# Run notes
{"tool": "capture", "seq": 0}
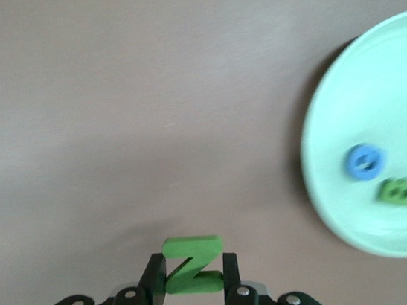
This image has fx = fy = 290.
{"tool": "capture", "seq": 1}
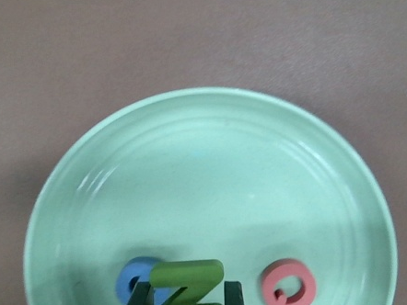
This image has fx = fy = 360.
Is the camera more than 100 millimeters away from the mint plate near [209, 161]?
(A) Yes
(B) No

(A) Yes

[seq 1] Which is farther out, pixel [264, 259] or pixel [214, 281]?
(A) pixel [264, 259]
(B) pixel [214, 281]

(A) pixel [264, 259]

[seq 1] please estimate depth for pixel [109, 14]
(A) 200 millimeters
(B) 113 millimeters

(A) 200 millimeters

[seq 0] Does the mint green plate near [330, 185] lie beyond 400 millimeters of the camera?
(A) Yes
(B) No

(B) No

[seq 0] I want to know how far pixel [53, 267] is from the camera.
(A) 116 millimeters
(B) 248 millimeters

(B) 248 millimeters

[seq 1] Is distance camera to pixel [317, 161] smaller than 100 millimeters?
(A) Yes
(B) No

(B) No

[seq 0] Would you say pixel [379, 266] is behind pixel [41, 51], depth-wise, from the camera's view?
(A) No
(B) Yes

(B) Yes

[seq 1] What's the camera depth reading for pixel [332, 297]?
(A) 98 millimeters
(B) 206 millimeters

(B) 206 millimeters

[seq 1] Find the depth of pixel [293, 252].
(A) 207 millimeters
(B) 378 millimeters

(A) 207 millimeters

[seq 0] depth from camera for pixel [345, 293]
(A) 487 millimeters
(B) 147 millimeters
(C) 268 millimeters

(C) 268 millimeters

